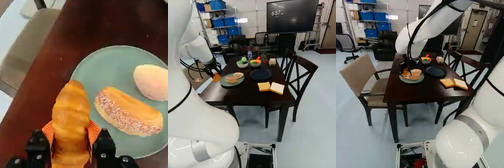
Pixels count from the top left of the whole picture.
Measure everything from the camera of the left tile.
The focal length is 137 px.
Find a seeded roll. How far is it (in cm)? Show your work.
Location: (129, 113)
Edges: (96, 97), (159, 131)
Size in the image = sqrt((159 - 96)^2 + (131 - 97)^2) = 72 px
Real size: about 13.2 cm
Depth = focal length * real size / size in the image = 137 * 13.2 / 72 = 25.1 cm
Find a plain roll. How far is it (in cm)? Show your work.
Location: (160, 81)
Edges: (155, 99), (165, 68)
Size in the image = sqrt((165 - 155)^2 + (99 - 68)^2) = 33 px
Real size: about 6.6 cm
Depth = focal length * real size / size in the image = 137 * 6.6 / 33 = 27.4 cm
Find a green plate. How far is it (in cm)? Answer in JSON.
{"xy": [111, 61], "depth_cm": 33.4}
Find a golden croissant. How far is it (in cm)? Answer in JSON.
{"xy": [72, 111], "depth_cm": 15.9}
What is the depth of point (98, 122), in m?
0.306
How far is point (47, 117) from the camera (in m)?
0.316
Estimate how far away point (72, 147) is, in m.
0.154
